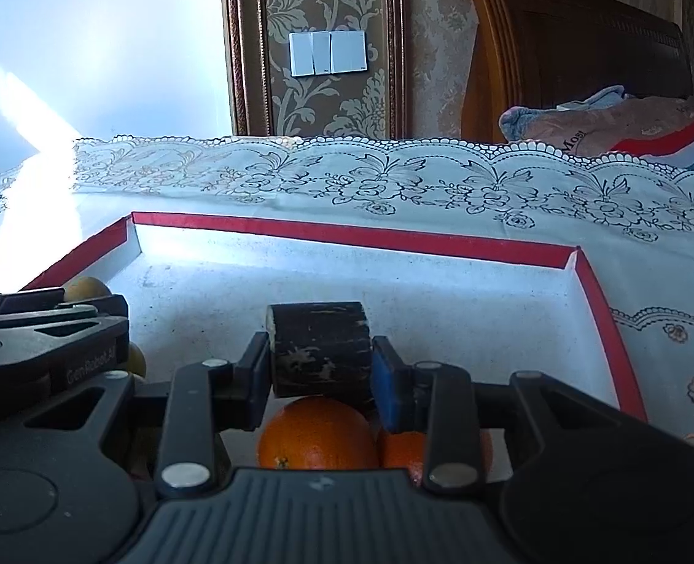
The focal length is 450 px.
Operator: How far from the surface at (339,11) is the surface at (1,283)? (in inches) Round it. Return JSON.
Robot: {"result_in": 32}
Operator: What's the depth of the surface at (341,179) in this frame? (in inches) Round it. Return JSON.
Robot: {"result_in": 18}
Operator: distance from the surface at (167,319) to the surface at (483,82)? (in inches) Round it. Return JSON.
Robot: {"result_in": 42}
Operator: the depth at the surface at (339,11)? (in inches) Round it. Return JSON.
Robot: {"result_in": 32}
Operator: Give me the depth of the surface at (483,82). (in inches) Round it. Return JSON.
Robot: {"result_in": 42}
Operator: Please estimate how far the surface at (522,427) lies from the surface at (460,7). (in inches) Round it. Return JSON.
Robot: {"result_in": 48}
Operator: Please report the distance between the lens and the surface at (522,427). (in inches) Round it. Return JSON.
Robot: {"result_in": 3}
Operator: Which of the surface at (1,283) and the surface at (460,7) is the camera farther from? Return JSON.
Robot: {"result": "surface at (460,7)"}
